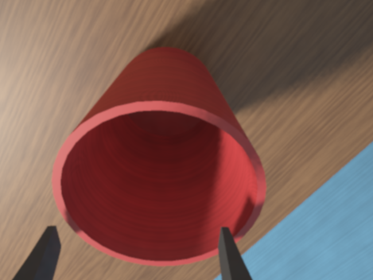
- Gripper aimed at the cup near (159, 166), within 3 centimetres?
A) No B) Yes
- B) Yes
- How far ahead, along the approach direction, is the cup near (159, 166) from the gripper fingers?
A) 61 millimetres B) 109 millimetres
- A) 61 millimetres
